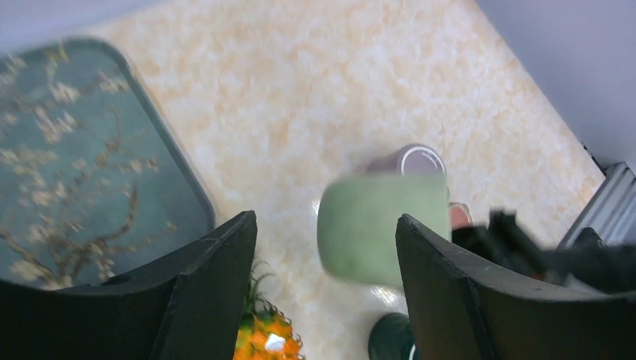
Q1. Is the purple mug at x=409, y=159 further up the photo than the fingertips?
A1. Yes.

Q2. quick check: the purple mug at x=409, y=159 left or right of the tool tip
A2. Right.

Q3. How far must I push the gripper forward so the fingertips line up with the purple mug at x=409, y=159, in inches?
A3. 8.6 in.

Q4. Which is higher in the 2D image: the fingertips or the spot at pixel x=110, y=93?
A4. The spot at pixel x=110, y=93.

